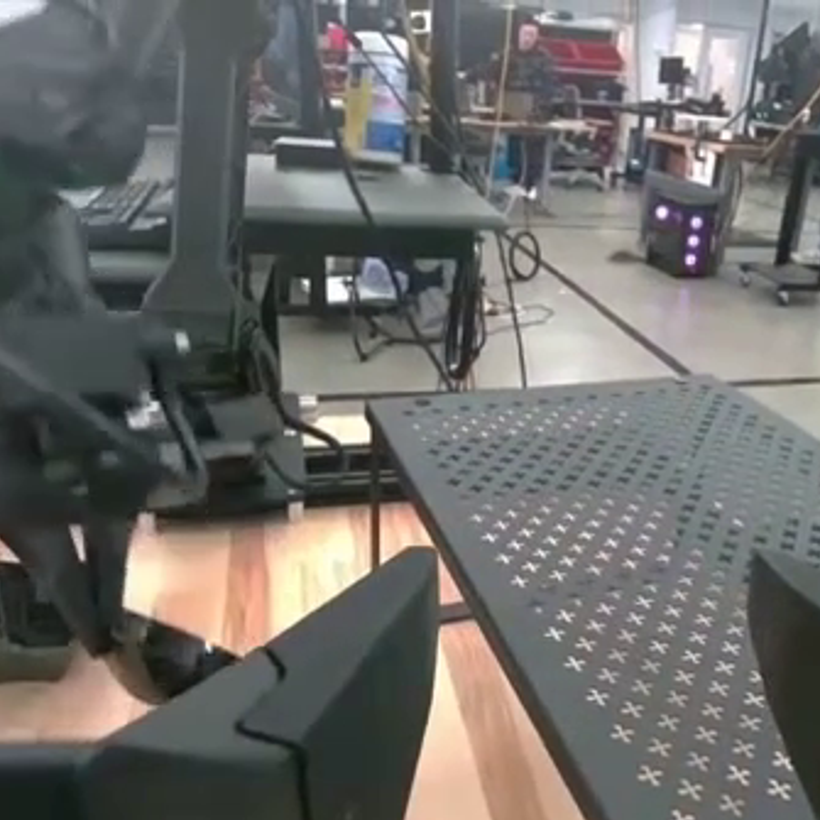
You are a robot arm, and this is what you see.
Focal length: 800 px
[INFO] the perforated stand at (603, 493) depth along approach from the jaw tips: 0.248 meters
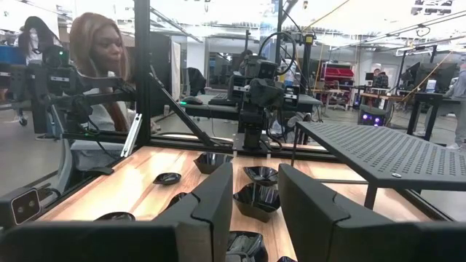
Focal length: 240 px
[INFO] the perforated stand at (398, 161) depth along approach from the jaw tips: 0.216 meters
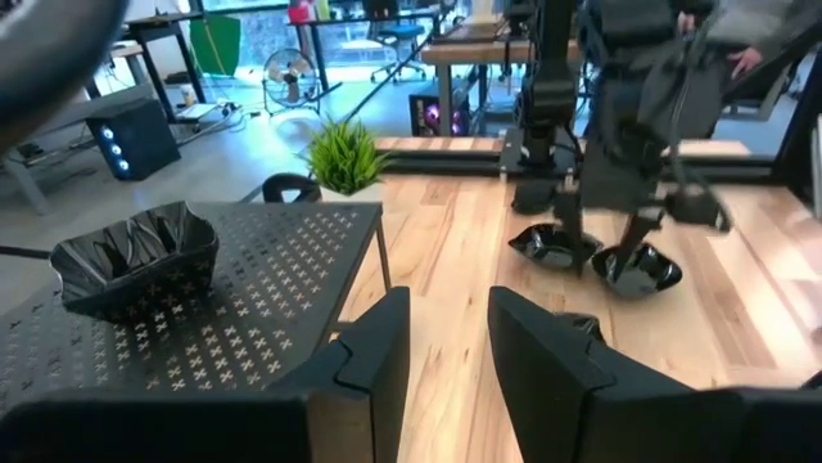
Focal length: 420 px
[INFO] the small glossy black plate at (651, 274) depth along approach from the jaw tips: 0.311 meters
